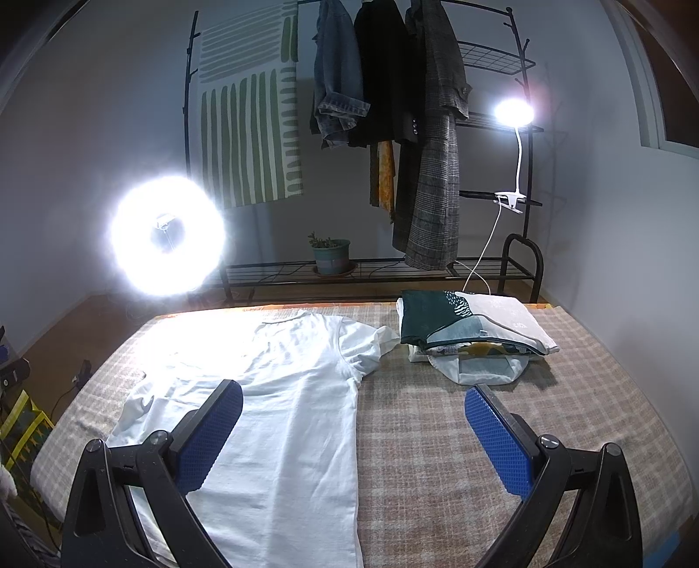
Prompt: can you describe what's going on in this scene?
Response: two black gripper arms with blue pads reach over a surface covered in plaid fabric, where a white t-shirt is laid out next to a pile of folded clothes. behind it there's a black metal rack with hanging garments and a small potted plant. two bright lights shine in the room, one on the left and one on the right.

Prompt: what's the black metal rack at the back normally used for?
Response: it's normally used for hanging up clothes and storing things on its shelves.

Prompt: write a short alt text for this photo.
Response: a pair of robot grippers over a white t-shirt spread on a plaid cover, with folded clothes and a garment rack nearby.

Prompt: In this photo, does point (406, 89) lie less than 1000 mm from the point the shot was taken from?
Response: Yes.

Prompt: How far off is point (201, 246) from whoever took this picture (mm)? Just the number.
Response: 618

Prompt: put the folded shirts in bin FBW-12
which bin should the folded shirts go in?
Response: the folded shirts should go in bin FBW-12.

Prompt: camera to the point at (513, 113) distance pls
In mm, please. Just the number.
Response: 523

